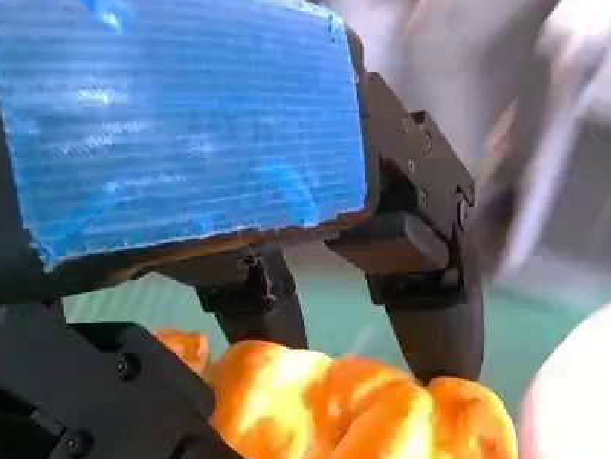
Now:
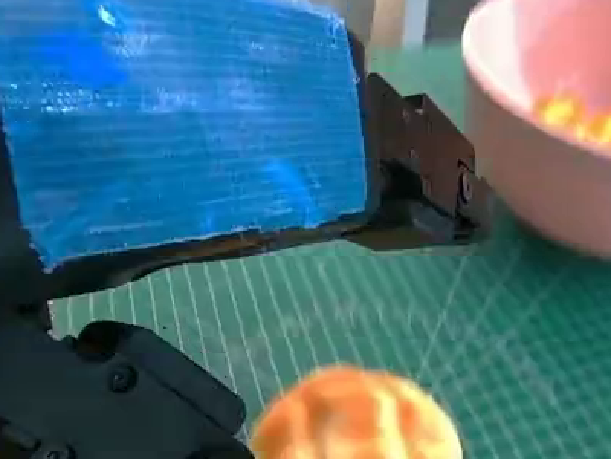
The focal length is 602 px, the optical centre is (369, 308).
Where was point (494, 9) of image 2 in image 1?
[586, 338]
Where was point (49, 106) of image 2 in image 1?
on the gripper
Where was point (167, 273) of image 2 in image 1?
out of view
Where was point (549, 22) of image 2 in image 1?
out of view
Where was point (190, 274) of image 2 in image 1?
out of view
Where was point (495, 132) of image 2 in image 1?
out of view
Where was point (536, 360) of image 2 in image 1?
out of view
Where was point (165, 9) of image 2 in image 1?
on the gripper
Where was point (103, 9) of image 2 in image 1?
on the gripper
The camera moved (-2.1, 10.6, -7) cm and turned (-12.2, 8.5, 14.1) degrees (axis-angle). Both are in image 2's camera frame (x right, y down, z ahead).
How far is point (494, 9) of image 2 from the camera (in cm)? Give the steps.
In image 1: (586, 338)
Lens distortion: small
Corrected for the turn = (586, 338) rotated by (12.2, -8.5, -14.1) degrees = (479, 169)
Shift in y = 169 - 9 = 160 px
Pixels from centre = 169 - 308 = -139 px
Depth = (focal length × move down - pixels from centre × move ahead) / shift = (602 × 10.6 - (-139) × (-7)) / 160 = (6381.2 - 973) / 160 = 5408.2 / 160 = 33.8 cm
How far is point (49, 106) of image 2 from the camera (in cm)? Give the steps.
In image 1: it moves with the camera, so can't triangulate
Estimated depth ≈ 5.3 cm
